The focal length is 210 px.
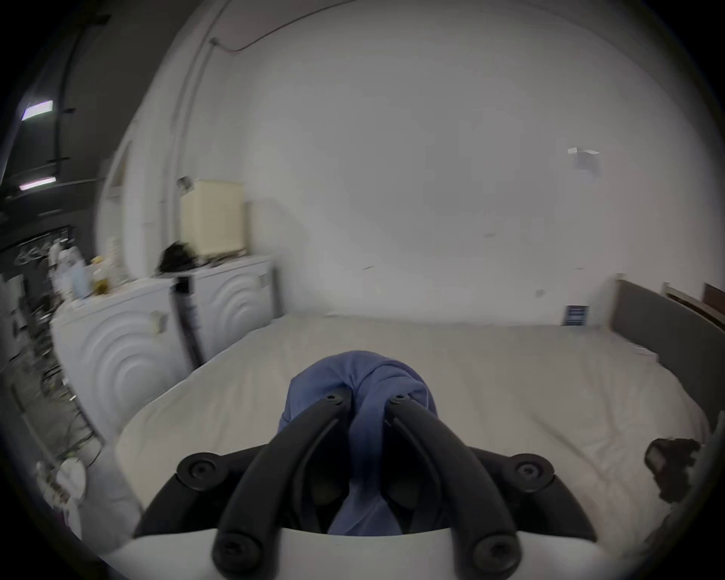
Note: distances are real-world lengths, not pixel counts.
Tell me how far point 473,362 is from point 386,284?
0.642m

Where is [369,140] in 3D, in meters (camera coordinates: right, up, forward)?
(0.039, 0.837, 1.012)

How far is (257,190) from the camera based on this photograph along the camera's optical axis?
1313 mm

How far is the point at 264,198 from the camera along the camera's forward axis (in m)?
1.311

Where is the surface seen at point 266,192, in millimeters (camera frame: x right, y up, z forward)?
(-666, 678, 1294)

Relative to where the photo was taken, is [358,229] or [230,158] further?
[230,158]

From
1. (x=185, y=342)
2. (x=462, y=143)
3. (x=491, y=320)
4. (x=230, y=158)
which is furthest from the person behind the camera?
(x=230, y=158)

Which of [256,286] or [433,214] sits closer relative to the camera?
[433,214]

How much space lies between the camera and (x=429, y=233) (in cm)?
105.0

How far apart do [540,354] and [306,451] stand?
0.983 meters

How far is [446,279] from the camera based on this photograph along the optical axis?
3.528 feet

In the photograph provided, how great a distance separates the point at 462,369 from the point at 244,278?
3.596 feet

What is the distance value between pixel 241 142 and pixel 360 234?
4.225ft

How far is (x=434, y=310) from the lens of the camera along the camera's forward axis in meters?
1.132

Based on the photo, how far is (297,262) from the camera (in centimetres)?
133.7

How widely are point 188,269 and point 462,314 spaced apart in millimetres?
1468

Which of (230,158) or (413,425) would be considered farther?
(230,158)

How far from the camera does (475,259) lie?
1.002 meters

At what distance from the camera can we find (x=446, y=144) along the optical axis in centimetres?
89.5

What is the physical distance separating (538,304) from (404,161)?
1.070m

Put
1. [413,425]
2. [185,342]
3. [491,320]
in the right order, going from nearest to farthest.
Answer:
1. [413,425]
2. [185,342]
3. [491,320]

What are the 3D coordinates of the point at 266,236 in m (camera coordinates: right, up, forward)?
(-0.674, 0.375, 1.373)

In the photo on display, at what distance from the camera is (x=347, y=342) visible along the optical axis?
88.2 centimetres
